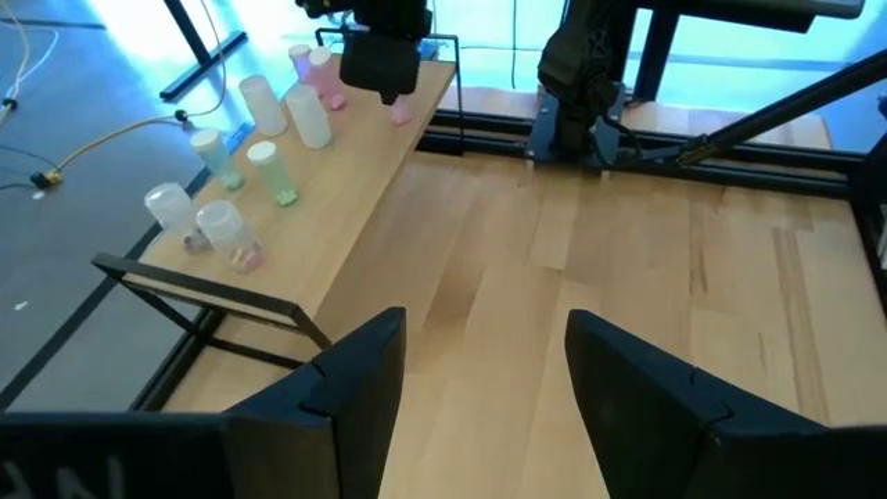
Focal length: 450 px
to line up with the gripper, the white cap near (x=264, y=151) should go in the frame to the right.
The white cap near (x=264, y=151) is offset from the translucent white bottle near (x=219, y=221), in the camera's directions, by 1.8 cm to the right, 6.5 cm up and 4.4 cm forward.
